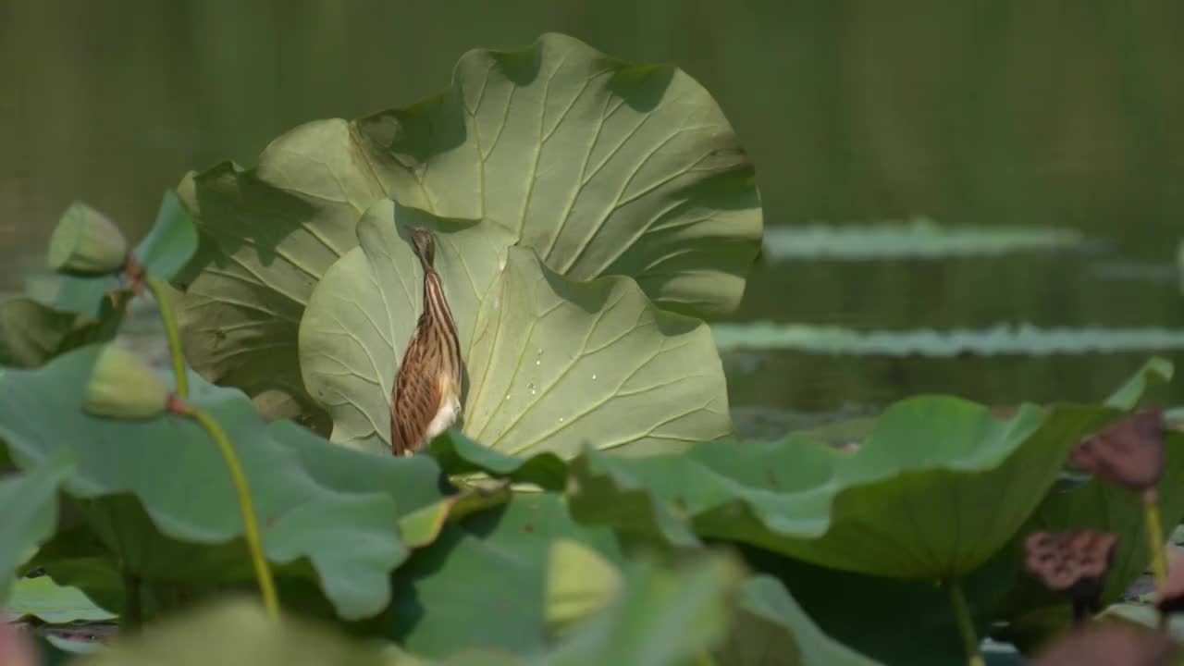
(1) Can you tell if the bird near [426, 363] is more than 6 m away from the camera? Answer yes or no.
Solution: No.
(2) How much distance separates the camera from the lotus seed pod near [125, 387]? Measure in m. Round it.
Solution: From the lens, the lotus seed pod near [125, 387] is about 2.07 m away.
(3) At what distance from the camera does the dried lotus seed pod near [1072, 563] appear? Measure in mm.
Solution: The dried lotus seed pod near [1072, 563] has a depth from the camera of 2160 mm.
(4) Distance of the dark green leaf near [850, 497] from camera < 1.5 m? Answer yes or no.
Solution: No.
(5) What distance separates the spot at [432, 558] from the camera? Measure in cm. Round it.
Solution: The spot at [432, 558] appears at a camera distance of 239 cm.
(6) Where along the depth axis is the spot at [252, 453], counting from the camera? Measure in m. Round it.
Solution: Looking through the camera, the spot at [252, 453] is about 2.35 m away.
